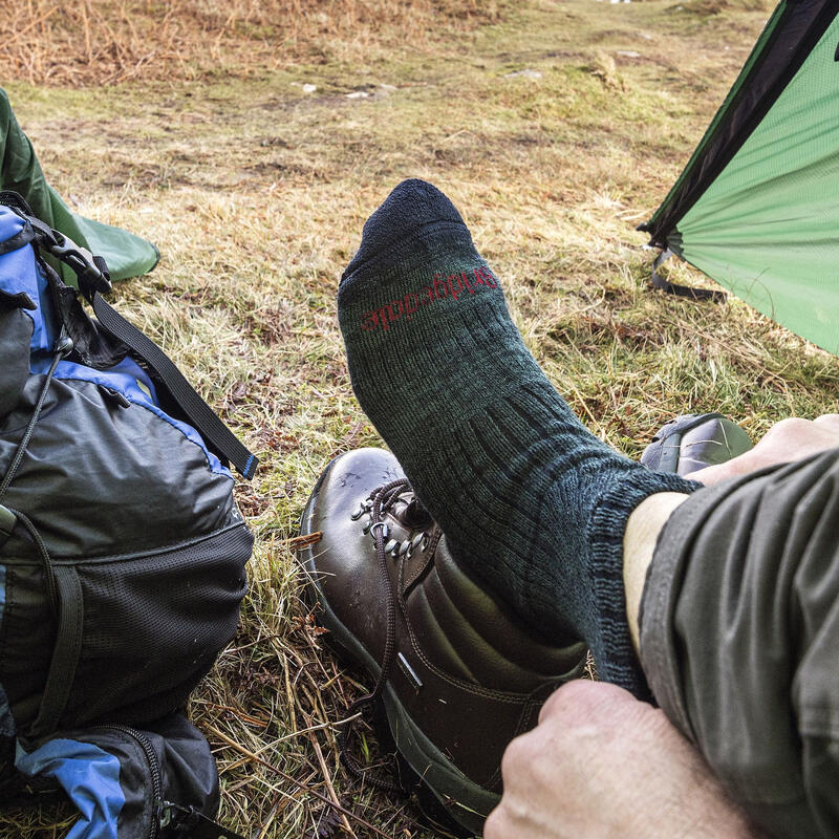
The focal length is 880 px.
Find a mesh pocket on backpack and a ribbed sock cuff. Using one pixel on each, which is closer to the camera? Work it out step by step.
Mesh pocket on backpack: pixel (155, 627), depth ≈ 47.1 cm
Ribbed sock cuff: pixel (611, 574), depth ≈ 38.8 cm
Depths: 38.8 < 47.1
Closer: ribbed sock cuff
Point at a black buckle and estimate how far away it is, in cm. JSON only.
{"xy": [80, 264], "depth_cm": 58.2}
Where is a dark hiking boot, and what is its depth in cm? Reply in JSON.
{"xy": [427, 631], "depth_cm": 52.2}
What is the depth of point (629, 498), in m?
0.40
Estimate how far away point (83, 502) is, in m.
0.46
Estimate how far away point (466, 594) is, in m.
0.50
